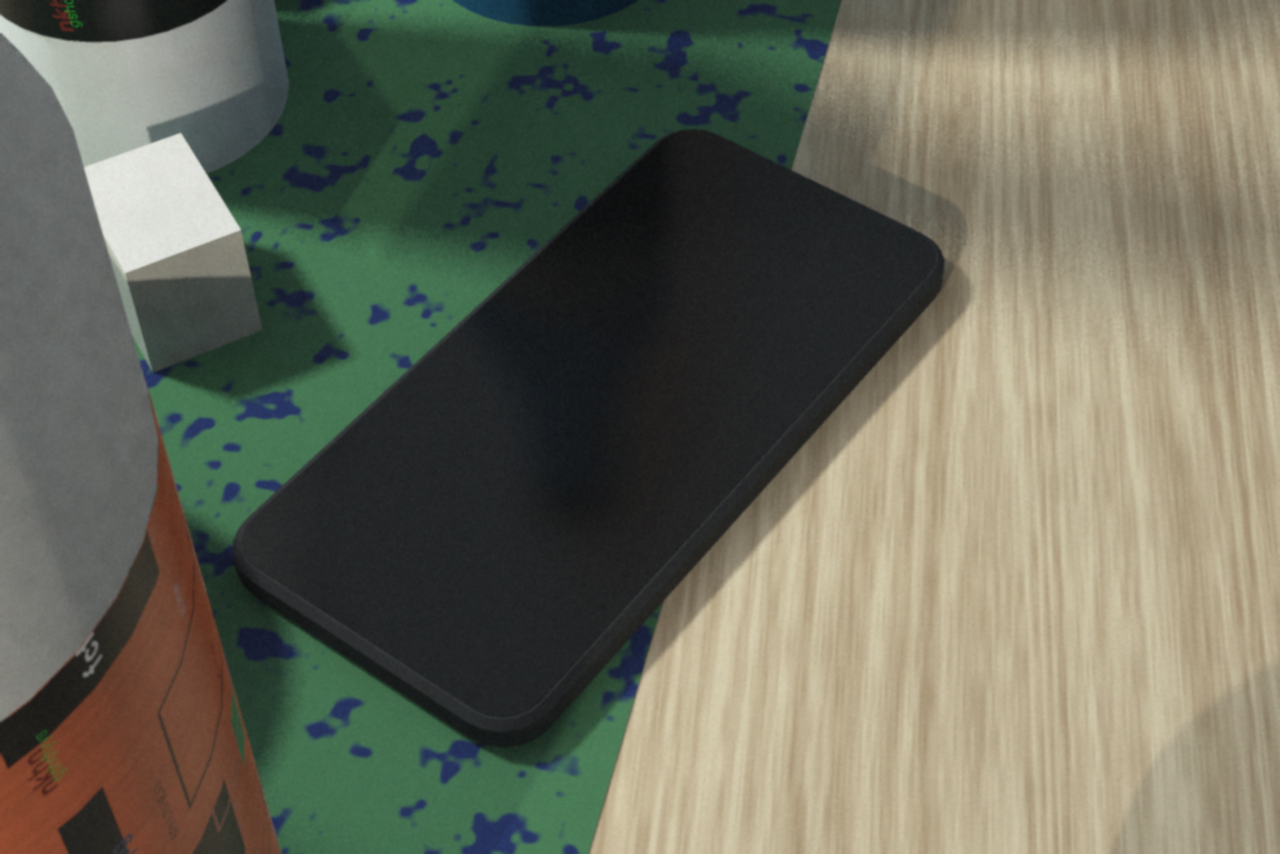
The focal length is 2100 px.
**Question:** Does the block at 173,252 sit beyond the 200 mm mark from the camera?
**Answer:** Yes.

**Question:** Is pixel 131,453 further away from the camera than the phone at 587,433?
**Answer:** No.

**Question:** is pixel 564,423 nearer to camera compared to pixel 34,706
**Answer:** No.

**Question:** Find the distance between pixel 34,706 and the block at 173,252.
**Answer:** I'd say 219 mm.

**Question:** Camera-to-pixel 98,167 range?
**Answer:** The camera is 419 mm from pixel 98,167.

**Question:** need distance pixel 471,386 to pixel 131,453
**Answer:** Roughly 208 mm.

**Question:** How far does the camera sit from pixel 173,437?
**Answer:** Its depth is about 410 mm.

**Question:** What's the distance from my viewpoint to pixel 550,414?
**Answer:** About 402 mm.

